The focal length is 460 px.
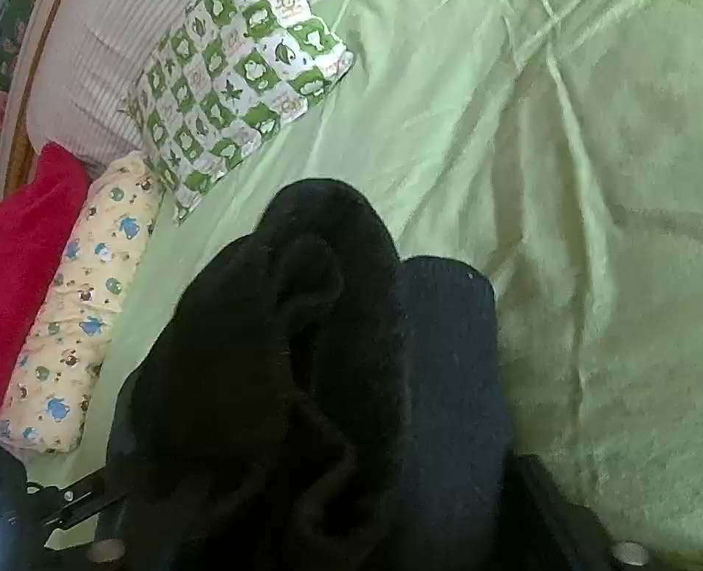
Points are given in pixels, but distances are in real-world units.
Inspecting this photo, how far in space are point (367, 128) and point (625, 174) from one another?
0.756ft

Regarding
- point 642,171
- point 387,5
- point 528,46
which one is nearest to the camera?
point 642,171

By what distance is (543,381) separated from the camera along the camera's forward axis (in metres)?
0.125

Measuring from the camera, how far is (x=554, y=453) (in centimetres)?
10.7

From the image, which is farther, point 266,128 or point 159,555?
point 266,128

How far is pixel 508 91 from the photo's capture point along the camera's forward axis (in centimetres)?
23.5

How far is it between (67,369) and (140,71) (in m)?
0.431

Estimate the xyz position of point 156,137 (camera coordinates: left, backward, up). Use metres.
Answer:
(0.257, -0.546, 0.202)

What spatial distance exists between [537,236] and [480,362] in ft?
0.217

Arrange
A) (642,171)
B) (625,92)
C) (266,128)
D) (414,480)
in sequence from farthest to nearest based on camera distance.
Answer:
(266,128) → (625,92) → (642,171) → (414,480)

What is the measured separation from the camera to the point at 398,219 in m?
0.246

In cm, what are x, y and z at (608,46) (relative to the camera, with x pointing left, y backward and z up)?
(-12.2, -17.5, 12.1)

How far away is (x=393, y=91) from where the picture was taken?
1.091 feet

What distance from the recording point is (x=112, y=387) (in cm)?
50.5

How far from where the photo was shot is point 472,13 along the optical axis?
1.006 ft

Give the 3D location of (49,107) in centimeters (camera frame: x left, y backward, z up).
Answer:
(52.3, -62.2, 32.6)

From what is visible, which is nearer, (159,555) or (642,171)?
(159,555)

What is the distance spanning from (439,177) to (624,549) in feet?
0.690

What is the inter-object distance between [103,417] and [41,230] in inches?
13.55

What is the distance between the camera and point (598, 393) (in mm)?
106

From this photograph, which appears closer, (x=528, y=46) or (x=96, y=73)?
(x=528, y=46)

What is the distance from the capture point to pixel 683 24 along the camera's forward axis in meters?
0.139

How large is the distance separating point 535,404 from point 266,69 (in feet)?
1.392
